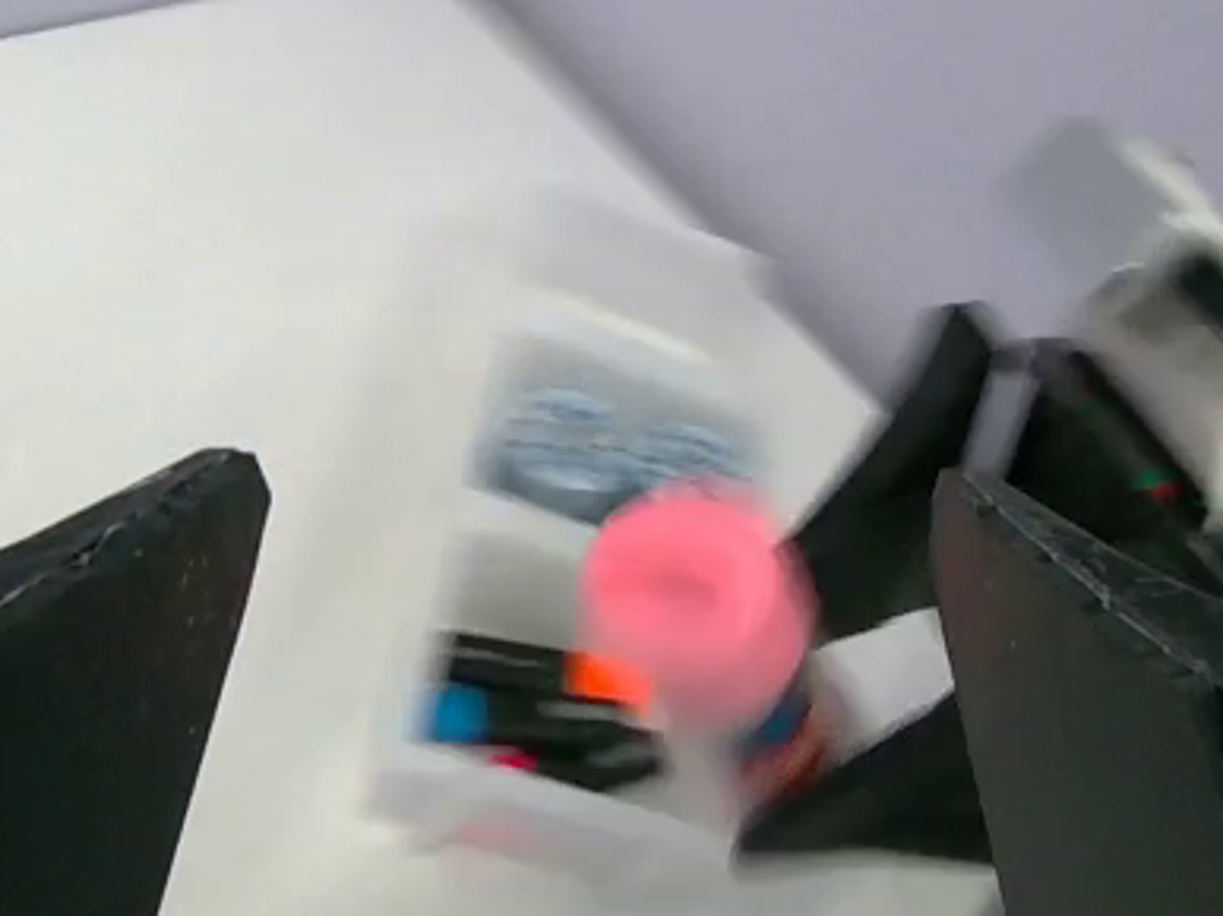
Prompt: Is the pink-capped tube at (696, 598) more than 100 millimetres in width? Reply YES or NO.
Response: NO.

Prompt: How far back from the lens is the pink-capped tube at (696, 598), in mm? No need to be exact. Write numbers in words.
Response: Two hundred fifty-one millimetres.

